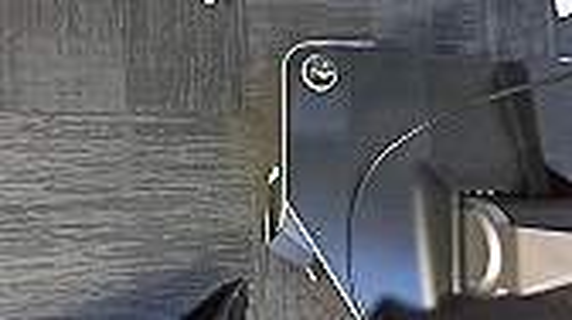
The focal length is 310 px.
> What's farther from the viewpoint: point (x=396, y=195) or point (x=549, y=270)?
point (x=396, y=195)
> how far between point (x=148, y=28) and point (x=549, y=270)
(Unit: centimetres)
78.7cm
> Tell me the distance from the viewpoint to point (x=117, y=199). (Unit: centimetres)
65.0cm
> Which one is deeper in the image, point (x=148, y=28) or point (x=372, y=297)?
point (x=148, y=28)
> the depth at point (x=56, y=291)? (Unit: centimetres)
61.8cm
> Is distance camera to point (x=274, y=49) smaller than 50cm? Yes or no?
no
